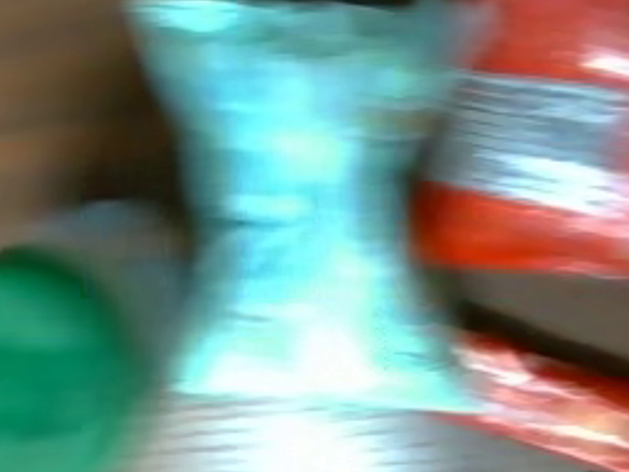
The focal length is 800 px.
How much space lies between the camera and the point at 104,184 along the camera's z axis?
260mm

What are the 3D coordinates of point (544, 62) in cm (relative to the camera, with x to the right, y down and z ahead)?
(5.4, -4.1, 19.6)

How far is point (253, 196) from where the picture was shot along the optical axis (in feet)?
0.740

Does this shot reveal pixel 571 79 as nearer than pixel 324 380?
Yes

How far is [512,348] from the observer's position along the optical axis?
0.248 m

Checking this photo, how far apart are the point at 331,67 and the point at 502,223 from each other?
0.201 feet

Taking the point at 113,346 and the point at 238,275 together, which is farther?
the point at 238,275

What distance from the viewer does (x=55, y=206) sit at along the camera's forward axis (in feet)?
0.869

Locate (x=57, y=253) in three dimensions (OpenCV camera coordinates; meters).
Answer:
(-0.065, 0.004, 0.195)

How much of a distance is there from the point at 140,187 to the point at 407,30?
3.99 inches

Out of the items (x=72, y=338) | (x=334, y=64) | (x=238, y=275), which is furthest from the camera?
(x=238, y=275)

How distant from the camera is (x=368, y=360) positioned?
0.227 m

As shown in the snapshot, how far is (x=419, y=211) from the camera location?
0.745 feet

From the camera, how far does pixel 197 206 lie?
0.256 metres

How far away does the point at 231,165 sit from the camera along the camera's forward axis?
0.227 m

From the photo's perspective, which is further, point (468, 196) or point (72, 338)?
point (468, 196)

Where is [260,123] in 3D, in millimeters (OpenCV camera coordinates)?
(-15, -30, 214)

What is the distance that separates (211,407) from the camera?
0.274 meters

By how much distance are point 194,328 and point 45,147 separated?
81 millimetres

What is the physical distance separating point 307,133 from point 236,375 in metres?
0.082

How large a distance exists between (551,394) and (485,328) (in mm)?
27

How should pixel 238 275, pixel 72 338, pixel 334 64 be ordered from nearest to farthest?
pixel 72 338, pixel 334 64, pixel 238 275

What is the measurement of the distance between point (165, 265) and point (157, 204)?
0.109ft
